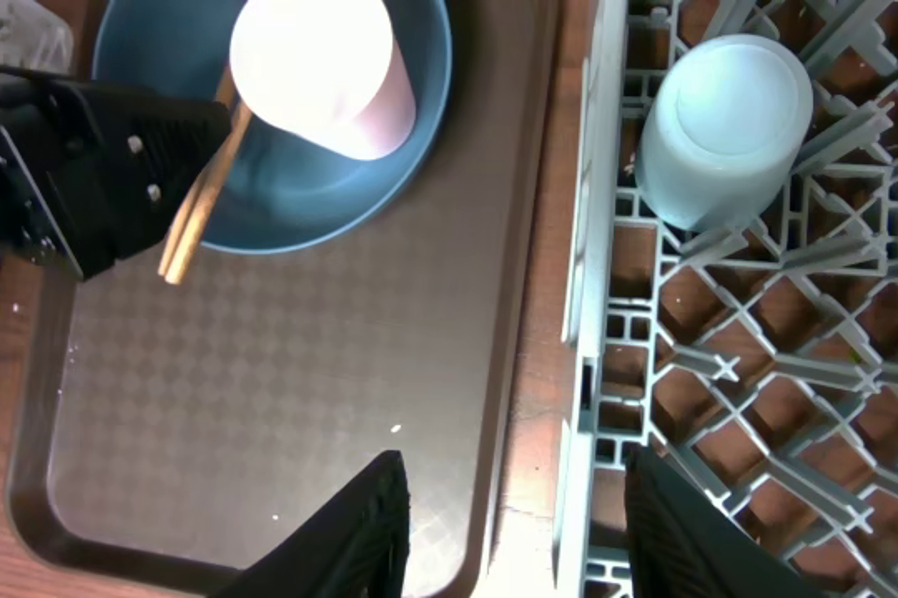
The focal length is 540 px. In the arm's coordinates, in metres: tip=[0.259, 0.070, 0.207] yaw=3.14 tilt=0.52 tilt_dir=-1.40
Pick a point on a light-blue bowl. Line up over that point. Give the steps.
Light-blue bowl: pixel (303, 191)
Where the gripper would land: (543, 389)
Error right in the image ~ -0.145 m
Error up in the image ~ 0.118 m
Image right, in the arm's axes = (cos(yaw), sin(yaw)) = (cos(3.14), sin(3.14)) = (-1.000, 0.002)
Image up, in the arm's axes = (-sin(yaw), cos(yaw)) = (-0.002, -1.000)
Move = error right * image right + error up * image up = -0.145 * (-1.000, 0.002) + 0.118 * (-0.002, -1.000) = (0.145, -0.118) m
Target = tip + move = (0.259, 0.070) + (0.145, -0.118) = (0.404, -0.048) m
Length of the move = sqrt(0.145**2 + (-0.118)**2) = 0.187 m
Lined up to begin with (within 0.02 m)? 0.187 >= 0.02, so no
